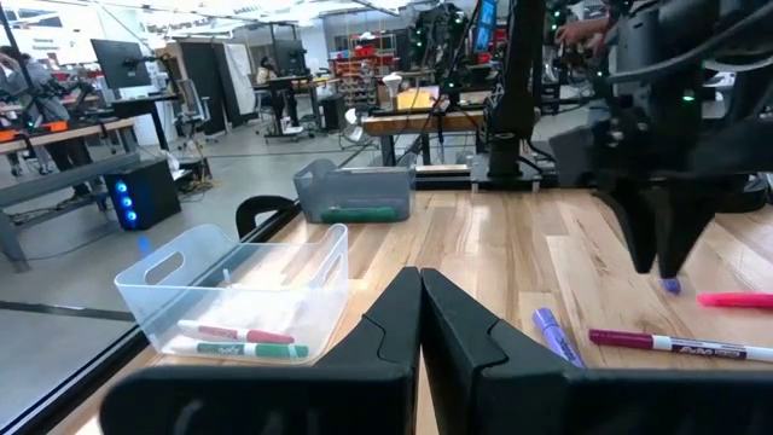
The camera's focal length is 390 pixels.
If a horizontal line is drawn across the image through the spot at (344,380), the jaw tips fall above it.
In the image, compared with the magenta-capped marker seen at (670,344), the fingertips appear higher.
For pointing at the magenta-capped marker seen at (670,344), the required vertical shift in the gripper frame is down.
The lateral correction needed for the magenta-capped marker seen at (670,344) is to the right.
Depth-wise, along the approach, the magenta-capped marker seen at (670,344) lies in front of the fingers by 0.17 m.
